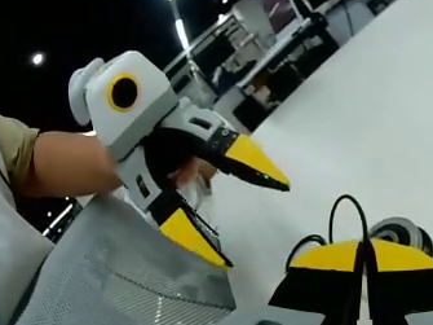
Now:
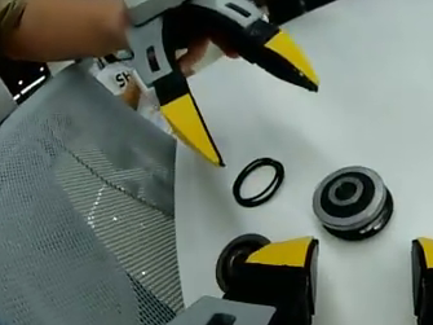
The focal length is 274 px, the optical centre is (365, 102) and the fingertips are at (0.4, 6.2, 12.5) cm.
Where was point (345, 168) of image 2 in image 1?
[376, 225]
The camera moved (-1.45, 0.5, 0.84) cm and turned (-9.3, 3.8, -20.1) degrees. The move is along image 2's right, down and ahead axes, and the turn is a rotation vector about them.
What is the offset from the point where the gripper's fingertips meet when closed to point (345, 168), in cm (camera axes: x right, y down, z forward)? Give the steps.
Same point in image 1: (376, 225)
Lens distortion: too large to triangulate
Depth: about 15.8 cm
Right of the camera = (x - centre x) * depth / focal length = (345 - 365) * 15.8 / 274 = -1.2 cm
Down from the camera = (y - centre y) * depth / focal length = (168 - 102) * 15.8 / 274 = 3.8 cm
From the fingertips = (right, down, depth) - fingertips = (-1.2, 3.8, 15.8) - (0.4, 6.2, 12.5) = (-1.6, -2.4, 3.3) cm
Between the fingers? no
